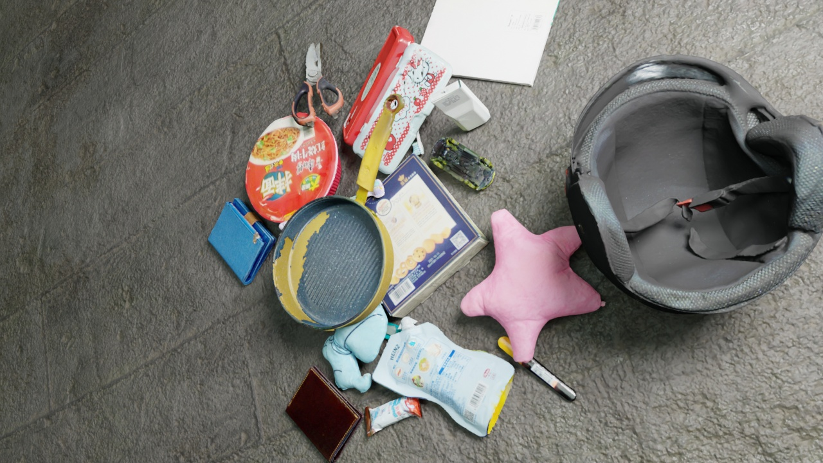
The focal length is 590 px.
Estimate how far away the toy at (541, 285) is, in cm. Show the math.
Endpoints: (463, 313), (576, 229)
Actual size ≈ 18.6 cm
Size in the image = sqrt((576 - 463)^2 + (313 - 229)^2) = 141 px
Distance = focal length * actual size / size in the image = 590 * 18.6 / 141 = 77.8 cm
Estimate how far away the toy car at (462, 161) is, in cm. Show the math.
Endpoints: (433, 146), (493, 181)
Actual size ≈ 10.3 cm
Size in the image = sqrt((493 - 433)^2 + (181 - 146)^2) = 69 px
Distance = focal length * actual size / size in the image = 590 * 10.3 / 69 = 88.1 cm
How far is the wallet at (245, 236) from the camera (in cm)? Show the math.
Endpoints: (236, 198), (246, 284)
Actual size ≈ 15.8 cm
Size in the image = sqrt((246 - 236)^2 + (284 - 198)^2) = 87 px
Distance = focal length * actual size / size in the image = 590 * 15.8 / 87 = 107.1 cm
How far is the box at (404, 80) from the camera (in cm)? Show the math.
Endpoints: (421, 46), (361, 157)
Actual size ≈ 19.8 cm
Size in the image = sqrt((421 - 361)^2 + (157 - 46)^2) = 126 px
Distance = focal length * actual size / size in the image = 590 * 19.8 / 126 = 92.7 cm
